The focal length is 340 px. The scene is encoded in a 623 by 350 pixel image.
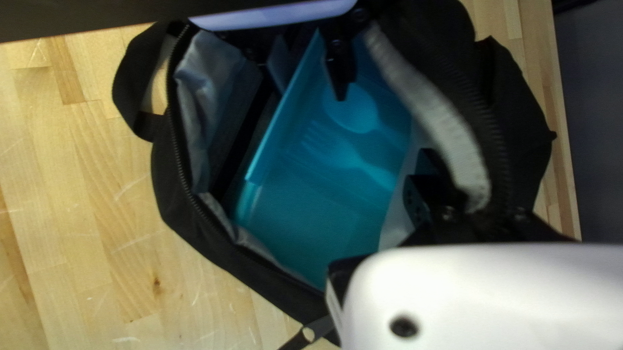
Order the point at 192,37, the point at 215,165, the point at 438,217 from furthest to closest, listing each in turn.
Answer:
the point at 215,165
the point at 192,37
the point at 438,217

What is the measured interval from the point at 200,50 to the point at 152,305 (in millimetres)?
235

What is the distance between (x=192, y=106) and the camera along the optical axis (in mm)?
222

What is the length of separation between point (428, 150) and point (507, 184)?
0.039 metres

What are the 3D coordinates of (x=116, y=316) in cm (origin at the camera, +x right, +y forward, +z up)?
(-16.8, 30.3, -13.1)

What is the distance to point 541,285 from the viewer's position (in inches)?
2.79

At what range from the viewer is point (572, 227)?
535 mm

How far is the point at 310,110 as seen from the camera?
25.8 centimetres

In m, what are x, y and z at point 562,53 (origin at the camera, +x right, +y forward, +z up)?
(0.488, 0.653, 0.222)

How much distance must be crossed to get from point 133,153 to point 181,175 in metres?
0.119

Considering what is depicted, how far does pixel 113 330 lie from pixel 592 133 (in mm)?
804

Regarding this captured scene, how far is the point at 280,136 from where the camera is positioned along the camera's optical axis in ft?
0.792

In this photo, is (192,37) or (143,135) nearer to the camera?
(192,37)

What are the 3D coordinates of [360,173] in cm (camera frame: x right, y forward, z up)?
(4.4, 28.0, -0.3)

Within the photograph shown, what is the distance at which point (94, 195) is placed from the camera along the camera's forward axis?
29.6 centimetres

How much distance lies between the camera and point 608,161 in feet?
2.039

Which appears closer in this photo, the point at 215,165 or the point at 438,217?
the point at 438,217

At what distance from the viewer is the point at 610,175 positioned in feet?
2.047

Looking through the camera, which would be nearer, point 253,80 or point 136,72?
point 253,80

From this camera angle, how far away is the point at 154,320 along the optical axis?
1.033ft

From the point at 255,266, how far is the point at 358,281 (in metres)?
0.155

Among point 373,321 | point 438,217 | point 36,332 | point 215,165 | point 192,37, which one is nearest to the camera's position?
point 373,321

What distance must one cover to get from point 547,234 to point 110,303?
330mm
